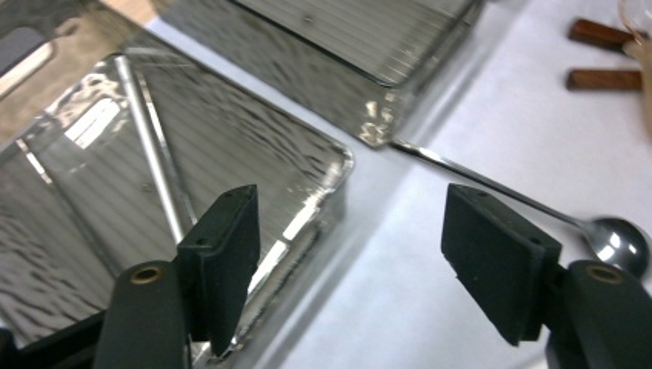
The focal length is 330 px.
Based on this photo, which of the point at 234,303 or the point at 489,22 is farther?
the point at 489,22

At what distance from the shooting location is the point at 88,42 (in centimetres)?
27.5

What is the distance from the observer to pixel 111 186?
249mm

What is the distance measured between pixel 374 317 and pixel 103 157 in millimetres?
235

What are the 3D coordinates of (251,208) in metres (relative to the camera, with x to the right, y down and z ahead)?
(-0.020, 0.006, 0.092)

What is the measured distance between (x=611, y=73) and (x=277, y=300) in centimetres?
29.4

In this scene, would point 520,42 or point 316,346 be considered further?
point 520,42

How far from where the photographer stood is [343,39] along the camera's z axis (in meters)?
0.290

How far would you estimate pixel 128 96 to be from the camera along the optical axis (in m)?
0.279

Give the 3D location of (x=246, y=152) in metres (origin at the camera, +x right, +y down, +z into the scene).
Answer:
(-0.060, -0.024, 0.253)

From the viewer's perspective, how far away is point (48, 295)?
0.181 m

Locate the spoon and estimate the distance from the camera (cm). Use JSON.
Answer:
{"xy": [614, 237], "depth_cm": 20.7}

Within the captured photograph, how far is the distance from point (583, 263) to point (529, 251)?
1.0 cm

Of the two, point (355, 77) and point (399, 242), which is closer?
point (355, 77)

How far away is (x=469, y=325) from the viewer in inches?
8.00

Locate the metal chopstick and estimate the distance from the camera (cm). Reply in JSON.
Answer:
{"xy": [149, 145], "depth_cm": 26.0}

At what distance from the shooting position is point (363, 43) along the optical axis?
0.942 feet

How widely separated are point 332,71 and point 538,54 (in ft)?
0.636

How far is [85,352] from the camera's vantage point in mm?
61
